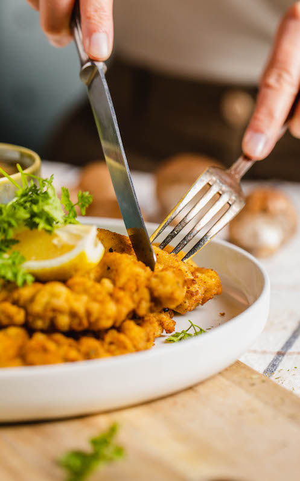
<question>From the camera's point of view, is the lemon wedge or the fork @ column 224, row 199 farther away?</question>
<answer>Farther: the fork</answer>
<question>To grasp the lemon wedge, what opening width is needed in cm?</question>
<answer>That'd be about 2.4 cm.</answer>
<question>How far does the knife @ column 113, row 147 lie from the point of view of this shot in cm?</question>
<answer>The camera is 41.8 cm from the knife @ column 113, row 147.</answer>
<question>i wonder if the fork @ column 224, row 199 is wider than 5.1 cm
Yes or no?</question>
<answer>no</answer>
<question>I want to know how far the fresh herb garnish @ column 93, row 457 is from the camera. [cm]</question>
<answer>Roughly 31.6 cm from the viewpoint.</answer>
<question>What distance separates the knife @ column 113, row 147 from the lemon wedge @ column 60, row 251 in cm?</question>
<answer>I get 7.1 cm.</answer>
